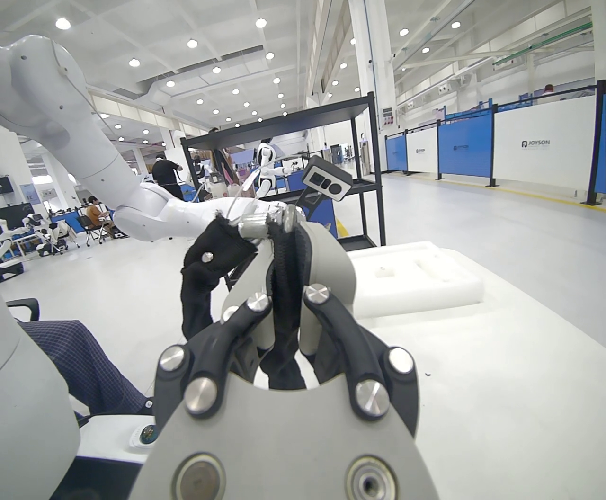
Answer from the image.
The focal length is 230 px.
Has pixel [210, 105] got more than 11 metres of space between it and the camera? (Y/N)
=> N
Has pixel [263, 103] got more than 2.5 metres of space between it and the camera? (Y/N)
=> Y
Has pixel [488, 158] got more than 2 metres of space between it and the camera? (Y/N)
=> Y
